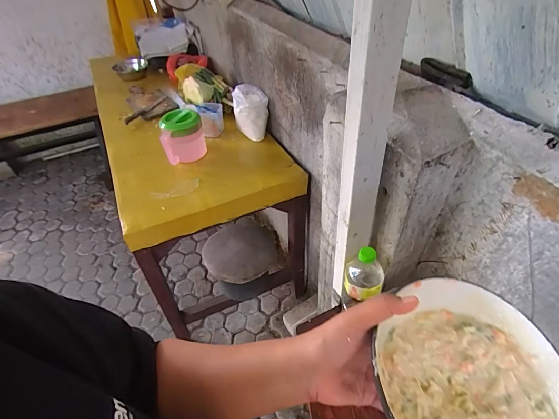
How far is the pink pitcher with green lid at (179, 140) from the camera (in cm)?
115.2
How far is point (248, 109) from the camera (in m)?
1.25
